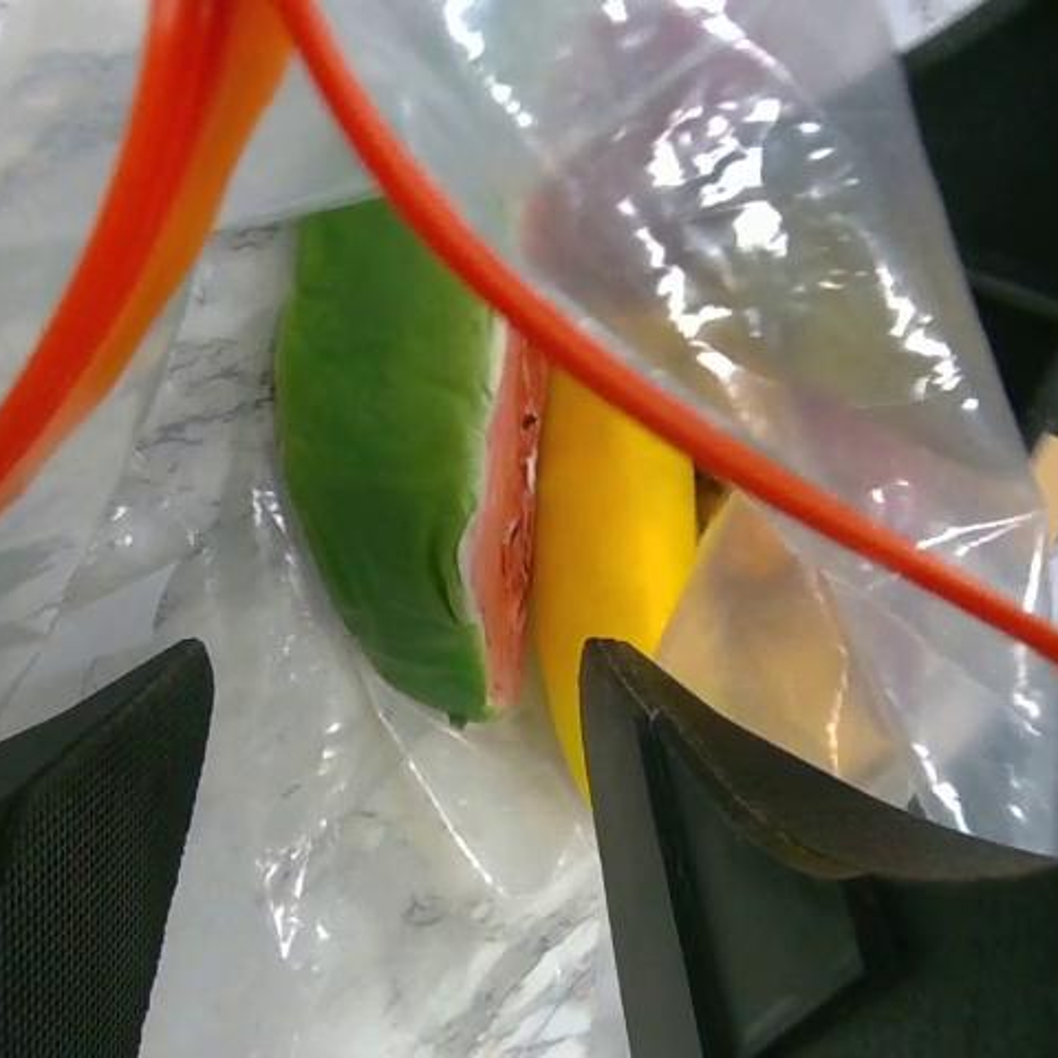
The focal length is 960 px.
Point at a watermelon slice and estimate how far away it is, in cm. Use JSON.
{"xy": [402, 463], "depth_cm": 16.0}
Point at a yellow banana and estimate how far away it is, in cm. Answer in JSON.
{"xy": [622, 552], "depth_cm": 20.1}
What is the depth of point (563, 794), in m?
0.248
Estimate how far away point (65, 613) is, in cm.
15.7
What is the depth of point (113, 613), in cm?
16.2
